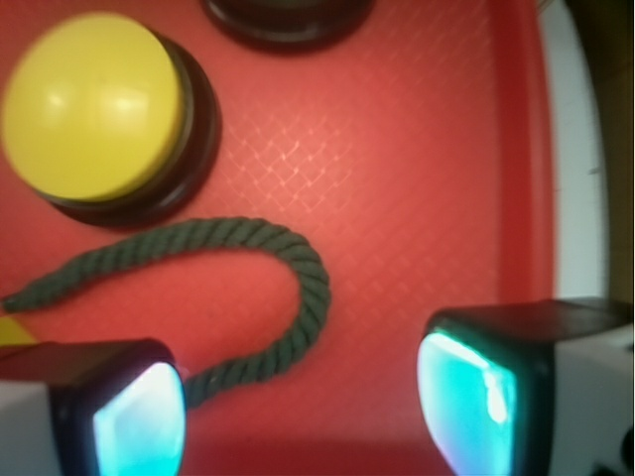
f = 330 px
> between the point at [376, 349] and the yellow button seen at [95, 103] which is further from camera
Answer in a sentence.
The point at [376, 349] is deeper.
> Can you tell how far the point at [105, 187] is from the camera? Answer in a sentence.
I'd say 11.4 centimeters.
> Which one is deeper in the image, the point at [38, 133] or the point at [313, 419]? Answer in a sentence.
The point at [313, 419] is the farther one.
